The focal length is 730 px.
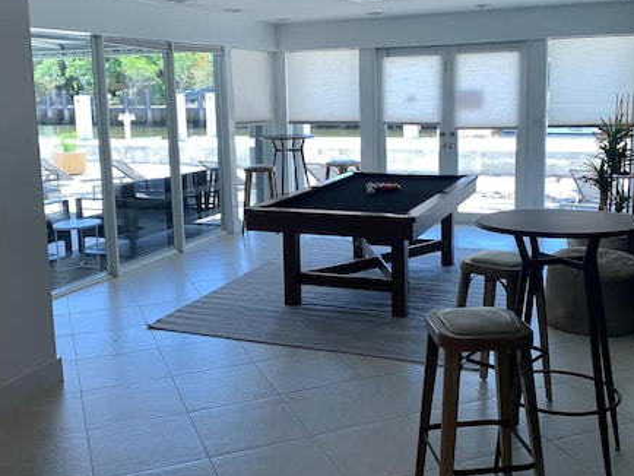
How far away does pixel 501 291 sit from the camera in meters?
5.95

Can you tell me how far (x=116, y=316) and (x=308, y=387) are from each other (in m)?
1.98

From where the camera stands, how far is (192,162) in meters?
7.65

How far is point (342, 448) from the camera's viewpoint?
332 cm

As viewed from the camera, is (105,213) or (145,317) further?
(105,213)

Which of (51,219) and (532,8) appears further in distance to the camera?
(532,8)

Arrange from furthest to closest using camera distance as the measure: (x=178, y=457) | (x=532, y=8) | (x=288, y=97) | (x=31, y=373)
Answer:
(x=288, y=97) → (x=532, y=8) → (x=31, y=373) → (x=178, y=457)

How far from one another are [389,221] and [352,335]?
784 mm

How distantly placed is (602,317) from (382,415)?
1.21 m

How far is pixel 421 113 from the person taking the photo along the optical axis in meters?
8.52

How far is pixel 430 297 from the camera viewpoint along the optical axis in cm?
561

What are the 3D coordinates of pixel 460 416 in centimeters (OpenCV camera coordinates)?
(70, 87, 360)

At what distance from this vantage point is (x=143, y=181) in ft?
22.8

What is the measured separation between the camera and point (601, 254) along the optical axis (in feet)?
15.6

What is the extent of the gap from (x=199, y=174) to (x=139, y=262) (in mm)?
1305

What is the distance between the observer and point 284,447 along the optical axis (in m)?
3.35

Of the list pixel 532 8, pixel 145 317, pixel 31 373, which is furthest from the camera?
pixel 532 8

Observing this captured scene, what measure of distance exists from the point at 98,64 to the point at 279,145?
10.1ft

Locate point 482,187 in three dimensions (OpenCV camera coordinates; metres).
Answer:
(1.92, -0.59, 8.45)

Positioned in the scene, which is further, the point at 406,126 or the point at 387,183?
the point at 406,126

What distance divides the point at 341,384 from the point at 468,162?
16.4 feet

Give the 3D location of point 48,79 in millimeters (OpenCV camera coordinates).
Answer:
(-2126, -1260, 5834)

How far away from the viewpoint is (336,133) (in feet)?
29.5
